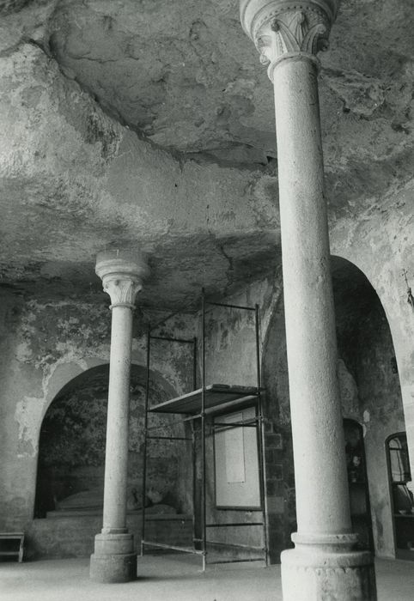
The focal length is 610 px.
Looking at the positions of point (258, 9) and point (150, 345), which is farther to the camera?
point (150, 345)

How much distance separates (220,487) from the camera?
10117 millimetres

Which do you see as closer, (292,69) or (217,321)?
(292,69)

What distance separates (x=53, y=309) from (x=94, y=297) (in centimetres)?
81

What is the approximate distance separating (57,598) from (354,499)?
219 inches

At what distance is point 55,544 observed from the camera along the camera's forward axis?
9.73 meters

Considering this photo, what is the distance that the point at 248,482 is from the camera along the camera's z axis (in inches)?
372

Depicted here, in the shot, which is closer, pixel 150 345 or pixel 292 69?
pixel 292 69

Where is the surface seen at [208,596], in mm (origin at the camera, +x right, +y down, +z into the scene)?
(13, 3002, 6203)

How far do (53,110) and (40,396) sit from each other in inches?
216

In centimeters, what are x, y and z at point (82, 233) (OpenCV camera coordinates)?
(-162, -86, 791)

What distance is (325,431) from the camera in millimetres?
3502

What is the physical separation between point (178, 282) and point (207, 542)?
4.08m

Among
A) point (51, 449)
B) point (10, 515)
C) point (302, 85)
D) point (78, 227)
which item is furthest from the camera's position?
point (51, 449)

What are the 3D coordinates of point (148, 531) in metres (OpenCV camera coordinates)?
(-1.00, 3.90, 10.34)

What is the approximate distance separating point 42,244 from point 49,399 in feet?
10.7

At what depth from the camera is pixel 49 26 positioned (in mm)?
5652

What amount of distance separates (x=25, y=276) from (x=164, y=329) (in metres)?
2.82

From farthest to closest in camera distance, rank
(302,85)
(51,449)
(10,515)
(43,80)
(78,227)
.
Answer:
(51,449)
(10,515)
(78,227)
(43,80)
(302,85)

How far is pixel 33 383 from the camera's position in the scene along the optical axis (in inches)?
409

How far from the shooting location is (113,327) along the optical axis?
8.47 m

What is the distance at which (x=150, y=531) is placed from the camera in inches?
408

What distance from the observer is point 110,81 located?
252 inches
